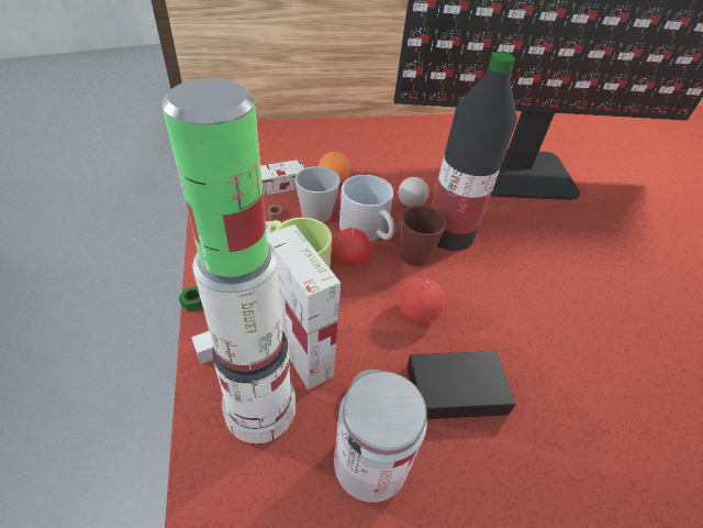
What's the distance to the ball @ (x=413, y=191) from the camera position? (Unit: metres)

Looks like 0.810 meters.

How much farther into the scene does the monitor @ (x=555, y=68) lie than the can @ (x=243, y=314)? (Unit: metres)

Something like 0.434 meters.

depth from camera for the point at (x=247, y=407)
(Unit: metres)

Roughly 0.458 meters from the viewpoint.

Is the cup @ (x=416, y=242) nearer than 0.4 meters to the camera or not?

No

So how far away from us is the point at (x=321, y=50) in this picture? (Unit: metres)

About 0.960 meters from the camera.

